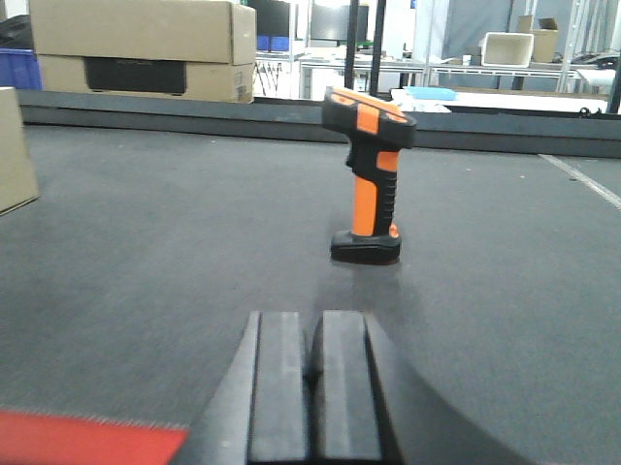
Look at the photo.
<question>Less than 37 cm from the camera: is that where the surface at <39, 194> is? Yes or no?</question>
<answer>No.</answer>
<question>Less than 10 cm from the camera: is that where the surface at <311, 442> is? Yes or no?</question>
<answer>Yes.</answer>
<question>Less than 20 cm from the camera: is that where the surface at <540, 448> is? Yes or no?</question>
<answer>No.</answer>
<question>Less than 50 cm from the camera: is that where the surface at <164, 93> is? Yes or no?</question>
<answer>No.</answer>
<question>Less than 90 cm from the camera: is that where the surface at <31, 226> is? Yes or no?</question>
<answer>Yes.</answer>
